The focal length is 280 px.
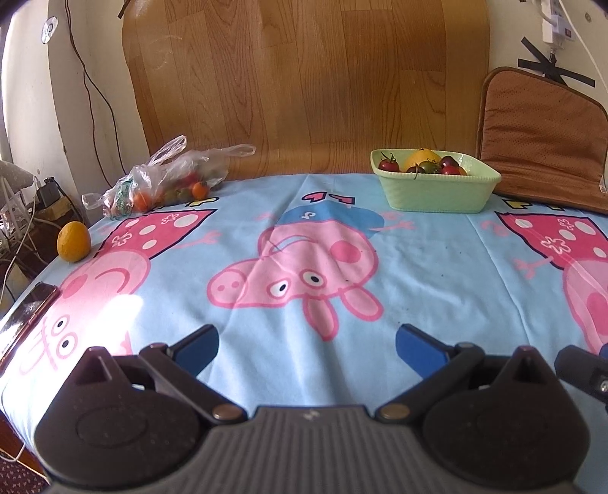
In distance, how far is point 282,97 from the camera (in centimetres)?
47.3

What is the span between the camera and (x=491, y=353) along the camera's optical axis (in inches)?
6.22

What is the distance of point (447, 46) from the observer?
0.341 m

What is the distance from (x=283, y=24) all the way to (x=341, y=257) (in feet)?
1.462

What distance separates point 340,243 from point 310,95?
33.7 cm

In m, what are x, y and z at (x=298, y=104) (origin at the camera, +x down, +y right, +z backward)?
(-0.295, -0.025, -0.477)

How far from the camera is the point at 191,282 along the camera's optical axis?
0.260 m

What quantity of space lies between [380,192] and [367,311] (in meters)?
0.245

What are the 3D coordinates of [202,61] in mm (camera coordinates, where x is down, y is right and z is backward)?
(-408, -221, -440)

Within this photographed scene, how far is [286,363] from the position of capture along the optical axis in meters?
0.177

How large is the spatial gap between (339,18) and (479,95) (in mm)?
290

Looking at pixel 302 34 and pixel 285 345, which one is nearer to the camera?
pixel 285 345

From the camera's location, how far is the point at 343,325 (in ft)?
0.653

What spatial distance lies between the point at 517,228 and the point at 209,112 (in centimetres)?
59.3

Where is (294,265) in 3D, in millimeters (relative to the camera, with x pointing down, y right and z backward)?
(4, -15, -261)

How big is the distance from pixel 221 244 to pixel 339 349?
0.194m

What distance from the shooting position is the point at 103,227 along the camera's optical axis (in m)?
0.421

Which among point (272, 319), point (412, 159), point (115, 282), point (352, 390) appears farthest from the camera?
point (412, 159)

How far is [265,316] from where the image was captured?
21.3 centimetres

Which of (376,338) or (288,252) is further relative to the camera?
(288,252)

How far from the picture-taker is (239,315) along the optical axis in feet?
0.710

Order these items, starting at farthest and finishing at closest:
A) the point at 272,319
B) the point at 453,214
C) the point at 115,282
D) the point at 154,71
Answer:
the point at 154,71, the point at 453,214, the point at 115,282, the point at 272,319

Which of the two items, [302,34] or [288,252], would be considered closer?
[288,252]
